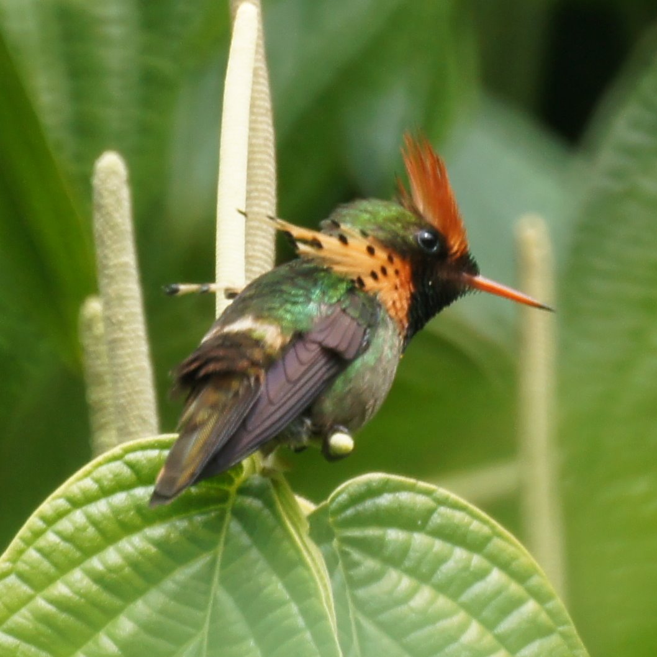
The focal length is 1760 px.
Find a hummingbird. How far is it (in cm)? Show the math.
Location: (325, 328)
Edges: (150, 502), (456, 203)
Size in pixels = √((456 - 150)² + (502 - 203)²) = 428 px
Actual size ≈ 5.4 cm
Depth = focal length × actual size / size in pixels = 1760 × 5.4 / 428 = 22.2 cm
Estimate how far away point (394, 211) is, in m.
0.242
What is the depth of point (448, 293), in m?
0.247
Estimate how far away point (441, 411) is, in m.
0.312
